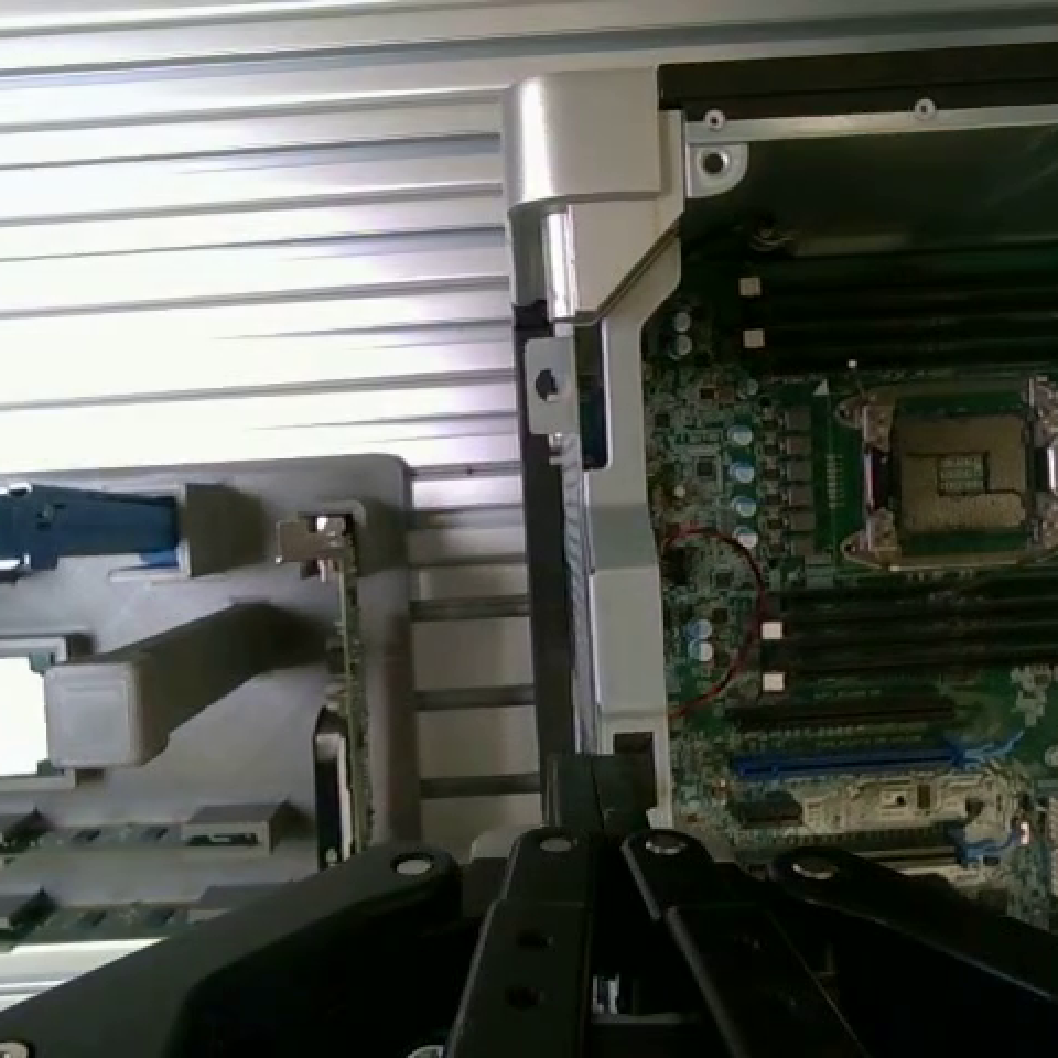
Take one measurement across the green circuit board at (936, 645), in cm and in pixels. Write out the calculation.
Real size ≈ 25.5 cm
Opposite edges: (936, 254), (936, 871)
Size in the image = 871 - 254 = 617 px
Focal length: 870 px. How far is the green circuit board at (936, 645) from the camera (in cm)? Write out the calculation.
Depth = focal length · real size / size in the image = 870 · 25.5 / 617 = 36.0 cm
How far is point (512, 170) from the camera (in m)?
0.211
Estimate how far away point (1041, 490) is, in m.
0.352
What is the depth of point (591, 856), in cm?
10.8
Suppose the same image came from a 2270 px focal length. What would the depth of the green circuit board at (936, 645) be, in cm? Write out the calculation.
Depth = focal length · real size / size in the image = 2270 · 25.5 / 617 = 93.8 cm
